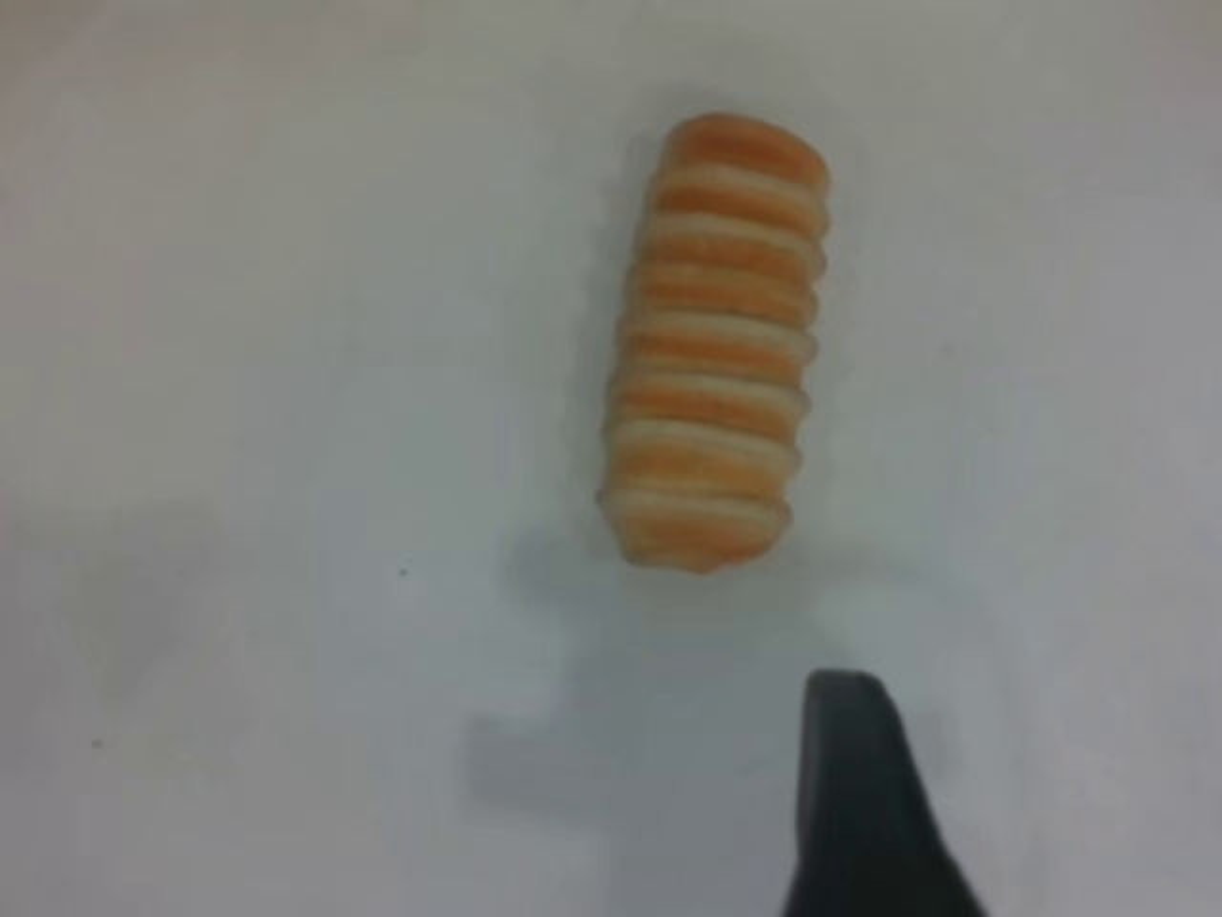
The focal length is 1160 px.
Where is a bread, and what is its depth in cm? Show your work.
Location: (707, 402)
Edges: (683, 565), (751, 120)
Size in the image = √((751 − 683)² + (565 − 120)²) = 450 px
True size ≈ 14.1 cm
Distance from the camera = focal length × true size ÷ size in the image = 1160 × 14.1 ÷ 450 = 36.3 cm
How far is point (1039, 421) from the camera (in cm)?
40.5
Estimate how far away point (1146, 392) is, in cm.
41.1
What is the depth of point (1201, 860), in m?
0.40
